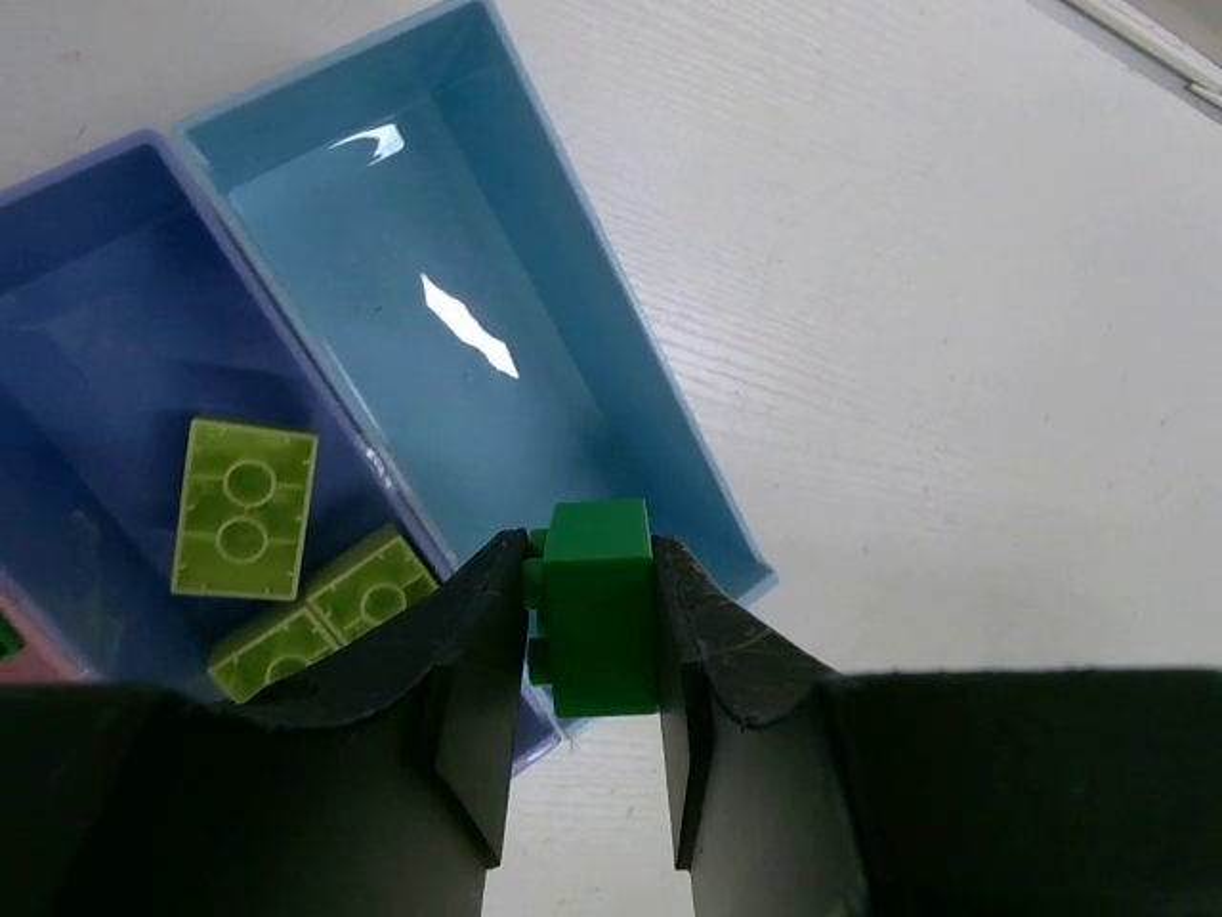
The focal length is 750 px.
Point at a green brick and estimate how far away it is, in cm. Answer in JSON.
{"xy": [249, 478], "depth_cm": 20.3}
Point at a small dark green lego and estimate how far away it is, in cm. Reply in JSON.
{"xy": [587, 581], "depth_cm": 12.5}
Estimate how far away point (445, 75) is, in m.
0.203
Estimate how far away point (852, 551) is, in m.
0.318
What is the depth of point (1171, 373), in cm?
37.8
